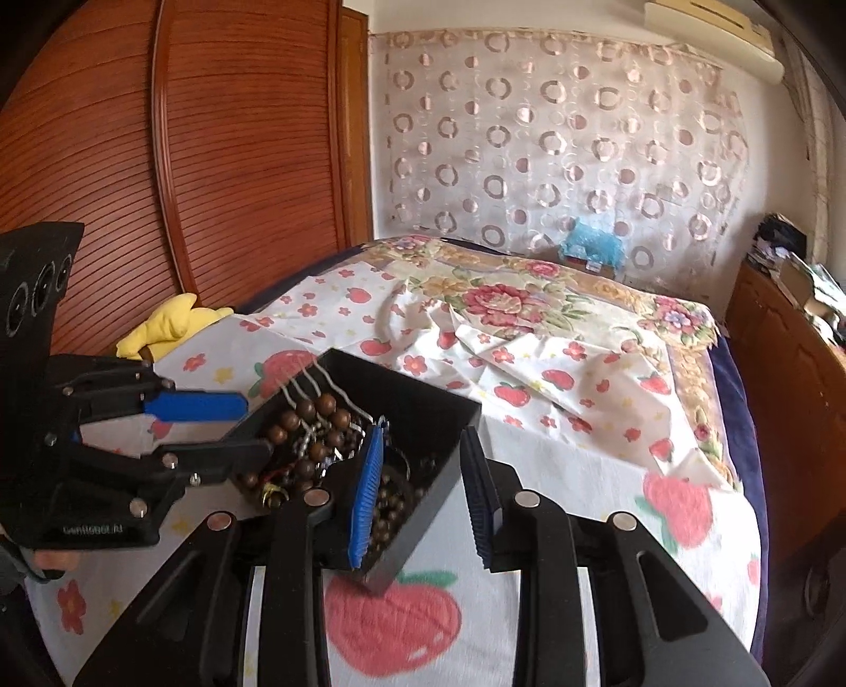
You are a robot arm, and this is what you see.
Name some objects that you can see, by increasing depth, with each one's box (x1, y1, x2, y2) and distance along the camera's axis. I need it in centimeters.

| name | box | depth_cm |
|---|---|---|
| yellow plush toy | [116, 293, 234, 361] | 50.9 |
| floral blanket | [28, 237, 760, 687] | 62.9 |
| blue plastic bag | [558, 220, 624, 271] | 160.4 |

